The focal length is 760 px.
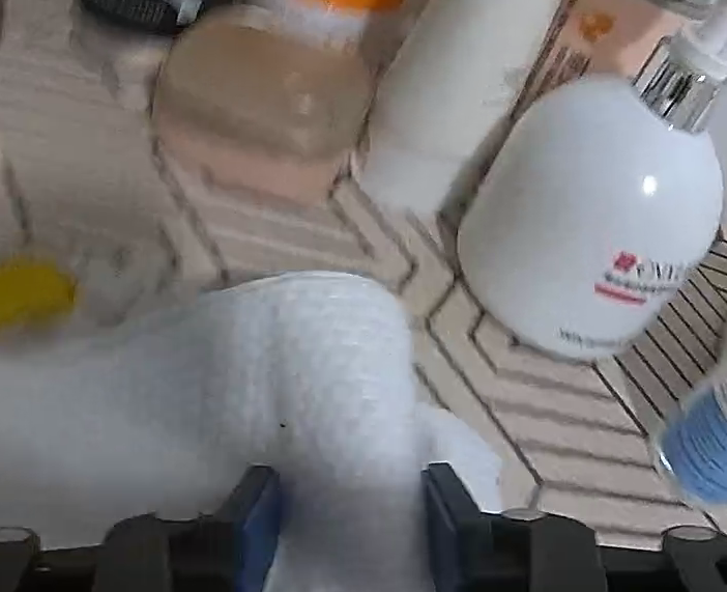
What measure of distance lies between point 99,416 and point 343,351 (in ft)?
0.18

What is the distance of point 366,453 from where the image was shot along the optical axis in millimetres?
136

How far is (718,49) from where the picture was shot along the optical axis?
0.20 meters

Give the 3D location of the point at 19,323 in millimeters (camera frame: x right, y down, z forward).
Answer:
(-82, 6, 171)

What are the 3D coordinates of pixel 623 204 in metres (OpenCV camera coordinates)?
(0.076, -0.027, 0.216)

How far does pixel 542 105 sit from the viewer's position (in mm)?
236

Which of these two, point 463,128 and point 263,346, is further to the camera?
point 463,128

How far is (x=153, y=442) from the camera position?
0.498 ft

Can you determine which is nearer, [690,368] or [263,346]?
[263,346]

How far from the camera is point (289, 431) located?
14.2 cm

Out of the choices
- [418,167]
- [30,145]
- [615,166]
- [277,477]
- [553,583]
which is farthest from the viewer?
[418,167]

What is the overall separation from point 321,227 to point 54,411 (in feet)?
0.41

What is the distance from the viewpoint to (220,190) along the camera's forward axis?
25.7cm

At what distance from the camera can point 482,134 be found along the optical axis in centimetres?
25.8

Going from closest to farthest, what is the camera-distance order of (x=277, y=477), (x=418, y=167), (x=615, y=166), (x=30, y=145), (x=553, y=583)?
(x=553, y=583)
(x=277, y=477)
(x=615, y=166)
(x=30, y=145)
(x=418, y=167)

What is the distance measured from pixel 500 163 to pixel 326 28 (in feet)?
0.31

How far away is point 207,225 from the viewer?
9.62 inches

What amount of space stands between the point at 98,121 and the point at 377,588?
199 millimetres

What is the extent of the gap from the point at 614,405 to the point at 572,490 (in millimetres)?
43

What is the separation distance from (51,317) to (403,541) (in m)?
0.10

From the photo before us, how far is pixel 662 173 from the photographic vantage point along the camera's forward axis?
214 millimetres

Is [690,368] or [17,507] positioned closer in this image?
[17,507]

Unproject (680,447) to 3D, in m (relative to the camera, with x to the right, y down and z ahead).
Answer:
(0.102, 0.048, 0.229)
